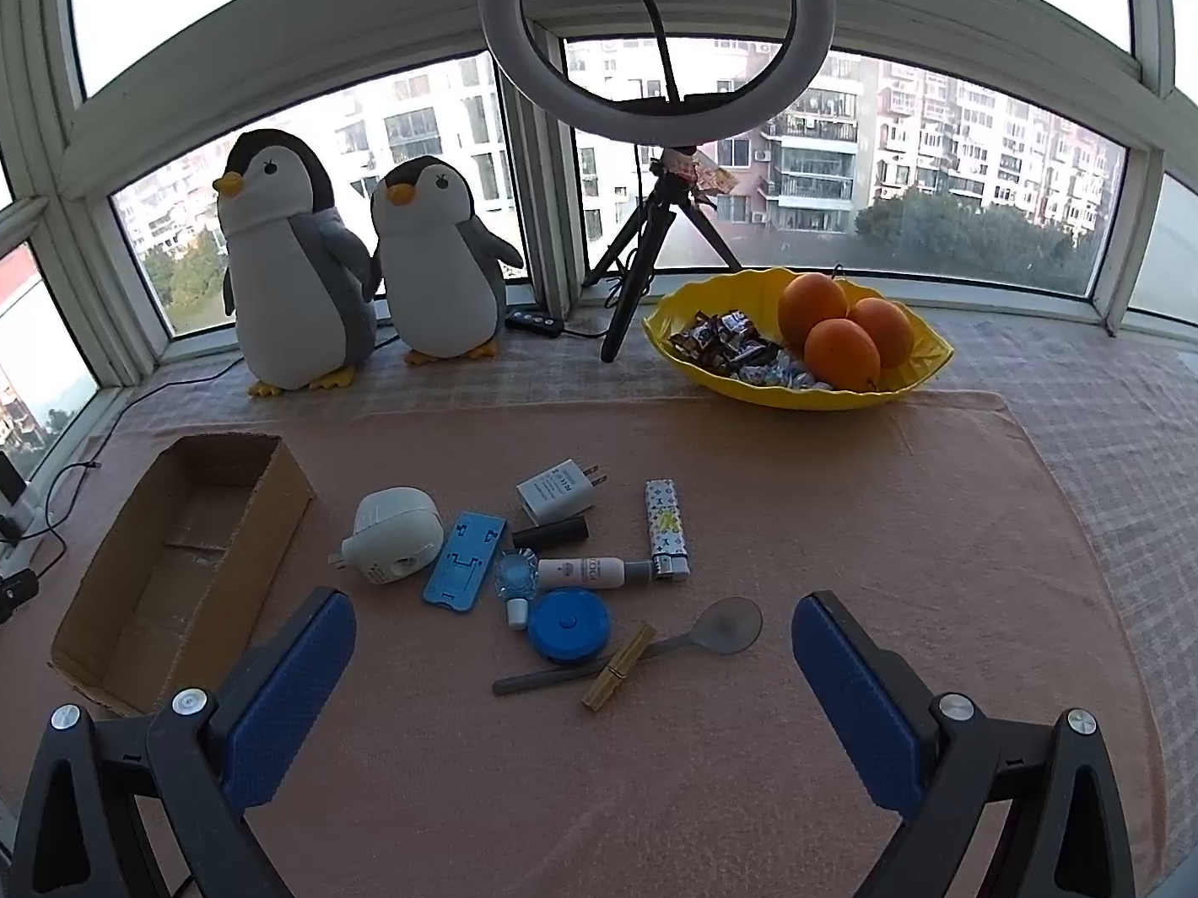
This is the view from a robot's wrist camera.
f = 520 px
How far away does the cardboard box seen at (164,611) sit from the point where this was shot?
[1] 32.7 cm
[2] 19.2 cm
1
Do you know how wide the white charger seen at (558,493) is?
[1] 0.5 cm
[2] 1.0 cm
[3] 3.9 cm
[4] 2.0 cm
3
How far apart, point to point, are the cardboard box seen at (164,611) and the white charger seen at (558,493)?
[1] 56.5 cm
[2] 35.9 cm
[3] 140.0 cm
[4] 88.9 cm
2
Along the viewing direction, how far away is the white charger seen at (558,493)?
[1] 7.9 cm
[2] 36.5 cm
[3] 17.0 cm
2
